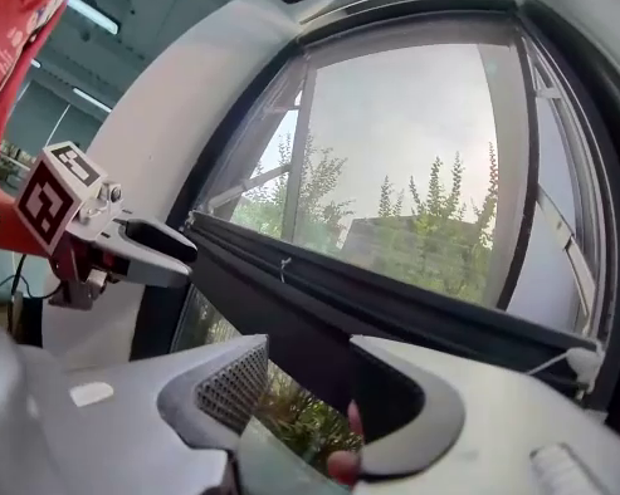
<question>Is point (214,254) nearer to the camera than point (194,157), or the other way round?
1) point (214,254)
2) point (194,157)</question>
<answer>1</answer>
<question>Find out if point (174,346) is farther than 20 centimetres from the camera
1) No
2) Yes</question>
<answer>2</answer>
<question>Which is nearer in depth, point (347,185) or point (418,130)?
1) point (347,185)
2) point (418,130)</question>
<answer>2</answer>
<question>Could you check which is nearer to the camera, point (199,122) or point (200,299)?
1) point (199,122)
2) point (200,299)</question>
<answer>1</answer>
